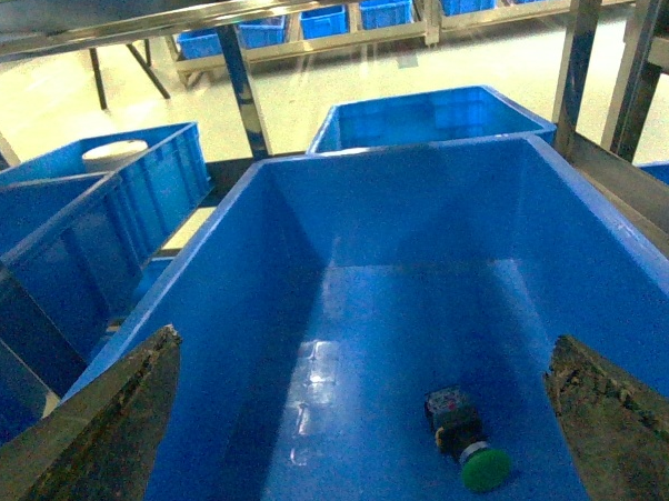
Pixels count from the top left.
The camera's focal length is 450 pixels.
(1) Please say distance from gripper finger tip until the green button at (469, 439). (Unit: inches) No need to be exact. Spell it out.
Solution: twelve inches
